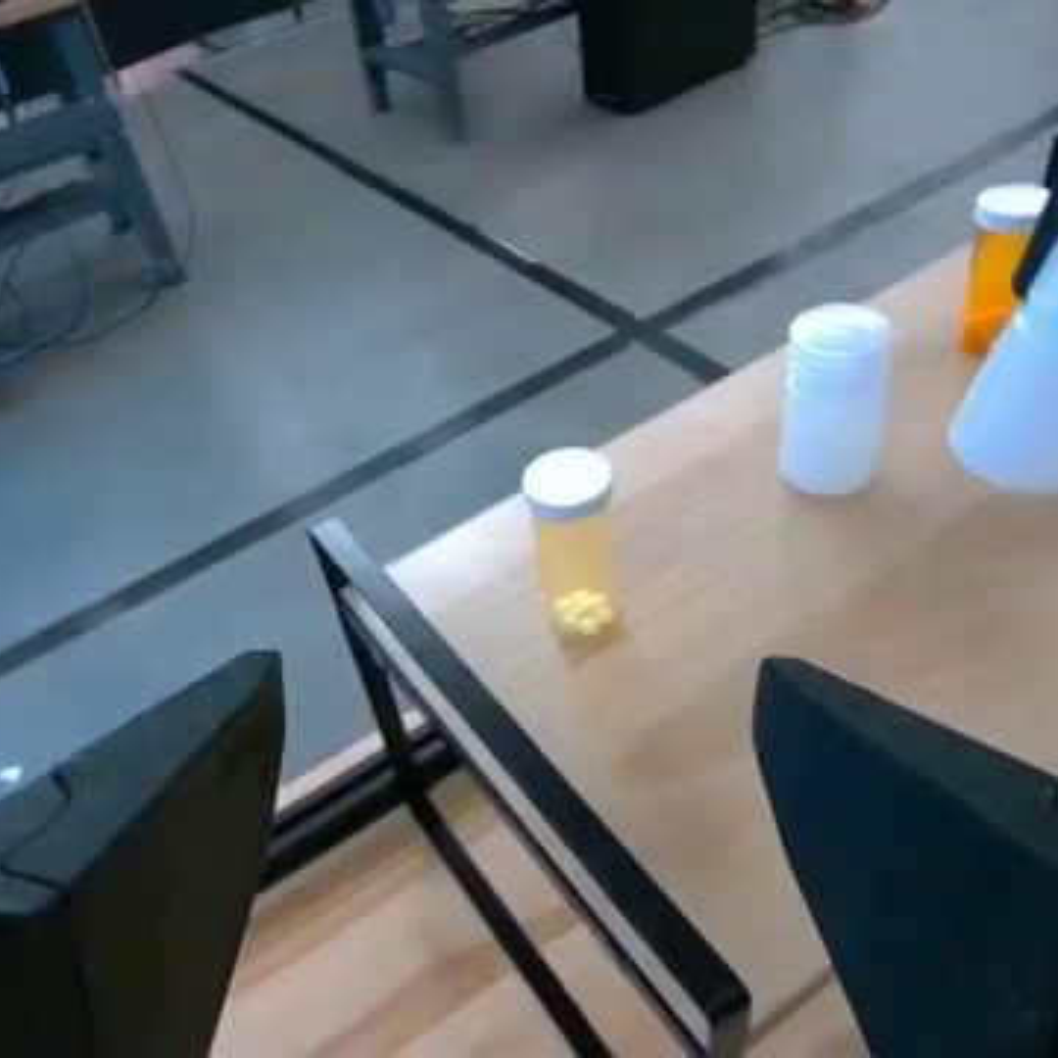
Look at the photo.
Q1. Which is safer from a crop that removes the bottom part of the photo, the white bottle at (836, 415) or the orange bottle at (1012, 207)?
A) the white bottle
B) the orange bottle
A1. B

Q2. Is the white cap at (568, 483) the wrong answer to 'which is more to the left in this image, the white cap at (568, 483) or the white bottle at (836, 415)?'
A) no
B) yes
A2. A

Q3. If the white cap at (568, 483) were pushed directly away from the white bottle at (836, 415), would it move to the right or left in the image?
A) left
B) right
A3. A

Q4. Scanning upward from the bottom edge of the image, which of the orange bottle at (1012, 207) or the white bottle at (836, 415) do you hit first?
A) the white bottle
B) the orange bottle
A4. A

